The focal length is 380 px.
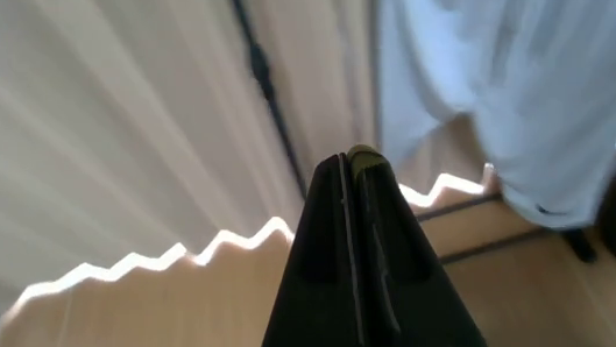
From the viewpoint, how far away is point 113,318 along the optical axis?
1.389 metres

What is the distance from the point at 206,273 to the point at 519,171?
3.541ft

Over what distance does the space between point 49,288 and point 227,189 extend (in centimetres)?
88.9

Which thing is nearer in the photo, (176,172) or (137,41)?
(137,41)

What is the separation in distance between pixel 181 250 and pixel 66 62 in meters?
0.815

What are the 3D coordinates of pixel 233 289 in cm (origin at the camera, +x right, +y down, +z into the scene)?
(-26.1, 40.7, 134.8)

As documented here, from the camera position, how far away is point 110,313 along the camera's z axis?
1.400 meters

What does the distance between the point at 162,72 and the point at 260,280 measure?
80.5cm

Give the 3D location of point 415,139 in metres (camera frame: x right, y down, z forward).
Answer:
(0.292, -0.094, 1.036)

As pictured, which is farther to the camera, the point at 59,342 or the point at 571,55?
the point at 59,342

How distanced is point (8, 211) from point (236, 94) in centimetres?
72.1

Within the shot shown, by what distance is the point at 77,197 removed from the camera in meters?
1.062

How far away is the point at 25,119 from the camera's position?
0.828m

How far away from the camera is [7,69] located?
732mm

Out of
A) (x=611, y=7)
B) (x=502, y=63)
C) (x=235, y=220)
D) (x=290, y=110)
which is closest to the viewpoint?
(x=611, y=7)

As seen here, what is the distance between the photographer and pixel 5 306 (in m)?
1.436

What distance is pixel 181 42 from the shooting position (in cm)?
78.9

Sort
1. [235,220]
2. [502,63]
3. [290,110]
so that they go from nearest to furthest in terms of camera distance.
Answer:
[502,63]
[290,110]
[235,220]

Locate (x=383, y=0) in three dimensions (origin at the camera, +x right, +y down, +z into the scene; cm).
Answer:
(14.7, -33.6, 74.5)

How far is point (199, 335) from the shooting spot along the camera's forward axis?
4.208ft

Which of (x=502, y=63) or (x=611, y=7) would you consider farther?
(x=502, y=63)

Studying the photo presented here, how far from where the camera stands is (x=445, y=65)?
2.504ft

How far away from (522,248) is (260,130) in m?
0.903
